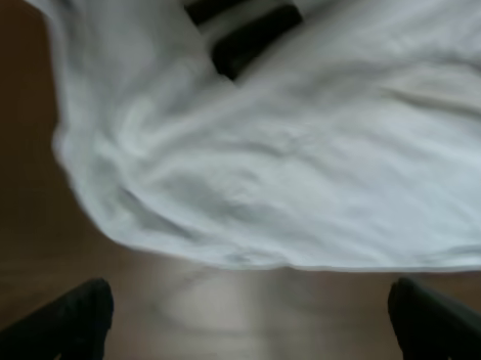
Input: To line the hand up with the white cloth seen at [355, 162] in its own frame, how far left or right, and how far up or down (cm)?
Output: In the gripper's own frame, pointing the fingers straight at the white cloth seen at [355, 162] calls for a shift of 7.3 centimeters to the right and 2.1 centimeters down.
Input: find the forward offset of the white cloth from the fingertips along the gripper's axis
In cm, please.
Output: The forward offset of the white cloth from the gripper's fingertips along the gripper's axis is 14.3 centimeters.
